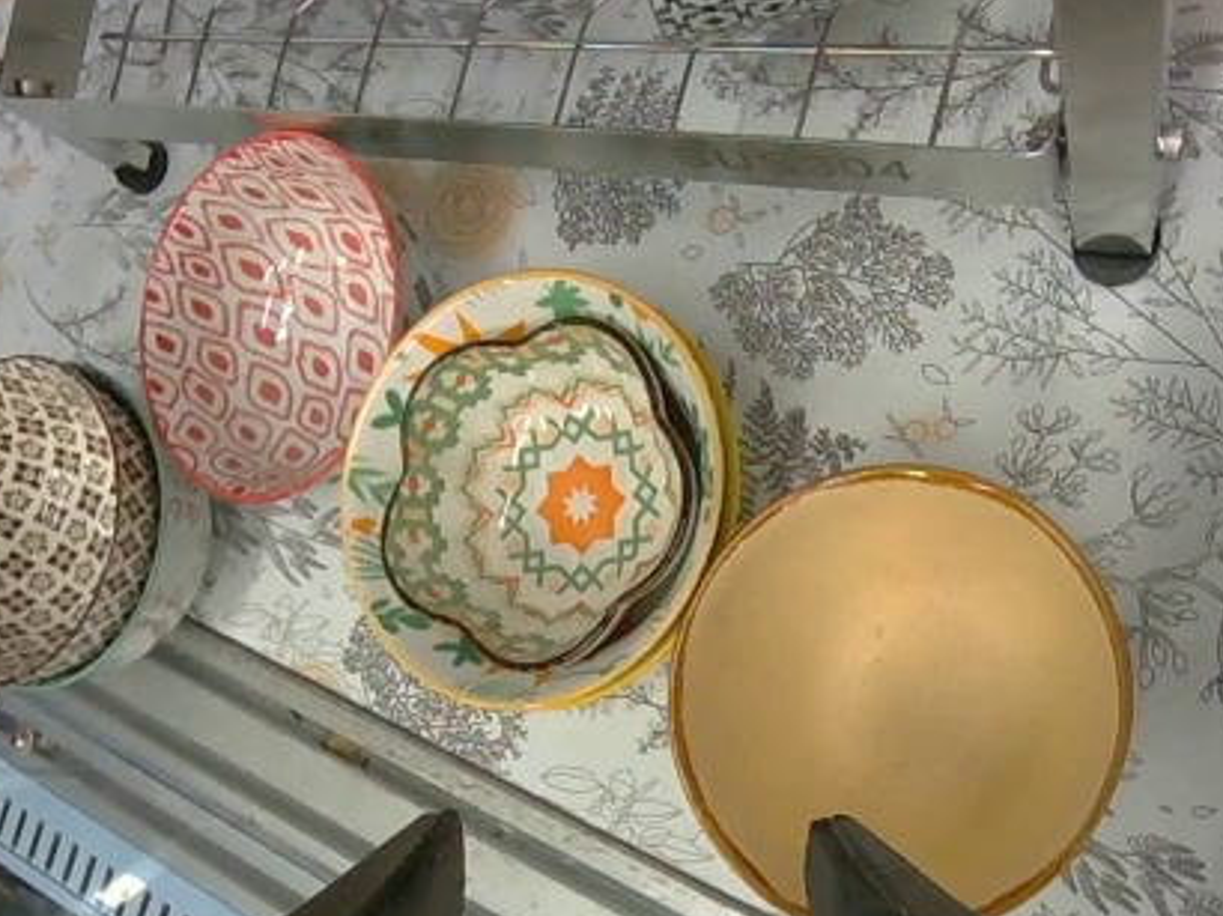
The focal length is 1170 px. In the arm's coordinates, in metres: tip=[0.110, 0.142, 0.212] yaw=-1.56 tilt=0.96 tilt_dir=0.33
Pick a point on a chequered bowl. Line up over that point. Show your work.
Chequered bowl: at (28, 520)
Going straight down, the gripper lands at: (921, 703)
Offset right in the image ≈ -0.286 m
Offset up in the image ≈ 0.060 m
Image right, in the arm's axes = (cos(yaw), sin(yaw)) = (cos(-1.56), sin(-1.56)) = (0.011, -1.000)
Image up, in the arm's axes = (-sin(yaw), cos(yaw)) = (1.000, 0.011)
Move = offset right * image right + offset up * image up = -0.286 * (0.011, -1.000) + 0.060 * (1.000, 0.011) = (0.057, 0.287) m
New position = tip + move = (0.110, 0.142) + (0.057, 0.287) = (0.167, 0.429) m
Distance to move = sqrt(0.057^2 + 0.287^2) = 0.293 m
Lined up before moving (within 0.02 m)? 0.293 >= 0.02, so no
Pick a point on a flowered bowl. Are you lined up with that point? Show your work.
Flowered bowl: at (541, 511)
Going straight down, the gripper lands at: (921, 703)
Offset right in the image ≈ -0.112 m
Offset up in the image ≈ 0.058 m
Image right, in the arm's axes = (cos(yaw), sin(yaw)) = (cos(-1.56), sin(-1.56)) = (0.011, -1.000)
Image up, in the arm's axes = (-sin(yaw), cos(yaw)) = (1.000, 0.011)
Move = offset right * image right + offset up * image up = -0.112 * (0.011, -1.000) + 0.058 * (1.000, 0.011) = (0.057, 0.113) m
New position = tip + move = (0.110, 0.142) + (0.057, 0.113) = (0.167, 0.255) m
Distance to move = sqrt(0.057^2 + 0.113^2) = 0.127 m
Lined up (within 0.02 m)? 0.127 >= 0.02, so no
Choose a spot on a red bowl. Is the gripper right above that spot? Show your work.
Red bowl: at (266, 273)
Going straight down, the gripper lands at: (921, 703)
Offset right in the image ≈ -0.217 m
Offset up in the image ≈ 0.145 m
Image right, in the arm's axes = (cos(yaw), sin(yaw)) = (cos(-1.56), sin(-1.56)) = (0.011, -1.000)
Image up, in the arm's axes = (-sin(yaw), cos(yaw)) = (1.000, 0.011)
Move = offset right * image right + offset up * image up = -0.217 * (0.011, -1.000) + 0.145 * (1.000, 0.011) = (0.143, 0.219) m
New position = tip + move = (0.110, 0.142) + (0.143, 0.219) = (0.253, 0.361) m
Distance to move = sqrt(0.143^2 + 0.219^2) = 0.262 m
Lined up (within 0.02 m)? 0.262 >= 0.02, so no
